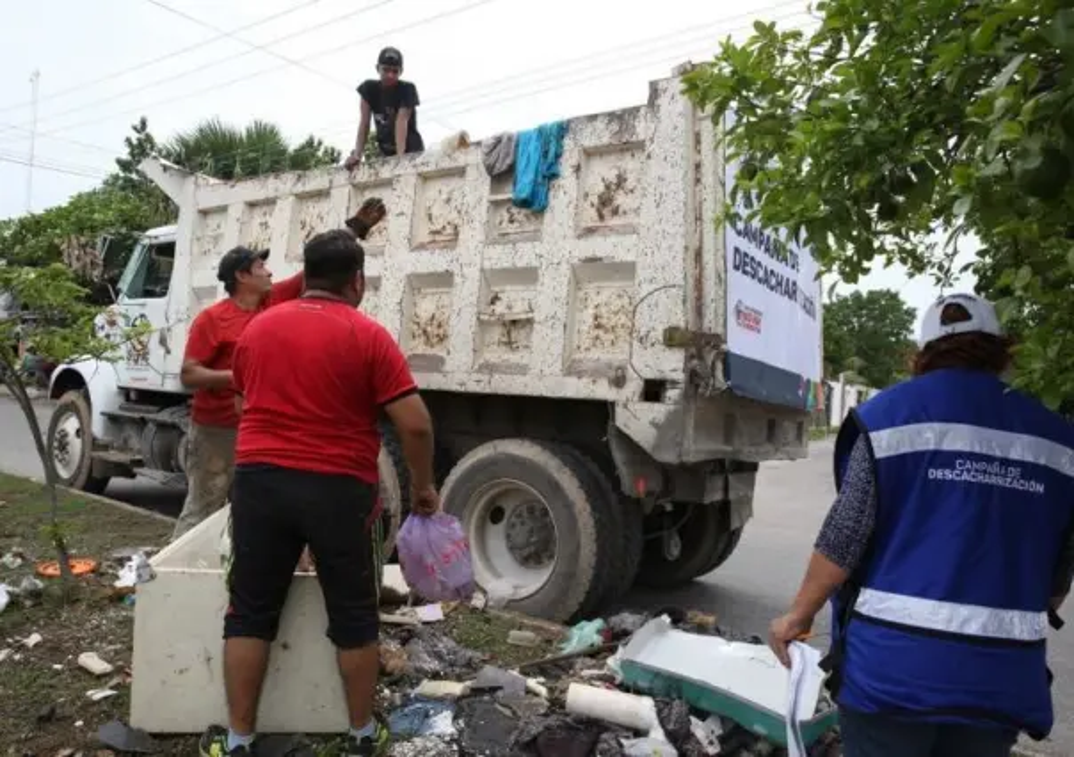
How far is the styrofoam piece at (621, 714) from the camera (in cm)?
324.8
